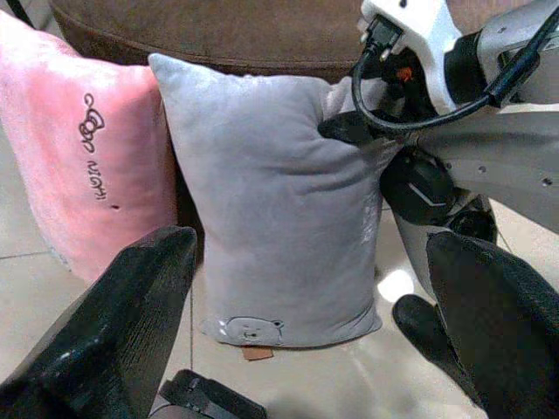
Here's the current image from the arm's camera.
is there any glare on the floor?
yes, there's a bright spot of light reflecting off the shiny floor on the right.
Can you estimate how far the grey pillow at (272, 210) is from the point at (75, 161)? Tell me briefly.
approx 0.23 m
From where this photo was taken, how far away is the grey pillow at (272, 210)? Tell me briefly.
It's roughly 0.36 m from the lens.
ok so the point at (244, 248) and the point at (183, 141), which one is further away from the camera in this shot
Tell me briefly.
The point at (244, 248).
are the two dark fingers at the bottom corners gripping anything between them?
no, they're spread open with nothing held between them.
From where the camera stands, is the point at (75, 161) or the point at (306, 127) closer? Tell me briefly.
Pretty sure it's the point at (306, 127).
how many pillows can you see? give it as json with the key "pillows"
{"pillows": 2}
